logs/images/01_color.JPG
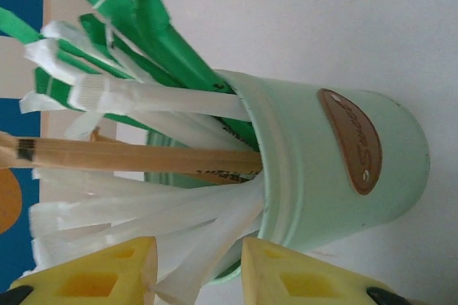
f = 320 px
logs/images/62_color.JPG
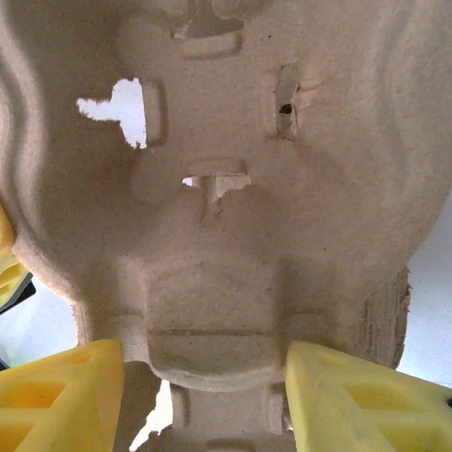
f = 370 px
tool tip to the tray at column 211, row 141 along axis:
3.1 centimeters
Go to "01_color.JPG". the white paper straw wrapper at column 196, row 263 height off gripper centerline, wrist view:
Down by 1.2 centimeters
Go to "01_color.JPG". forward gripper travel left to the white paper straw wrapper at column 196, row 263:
0.7 centimeters
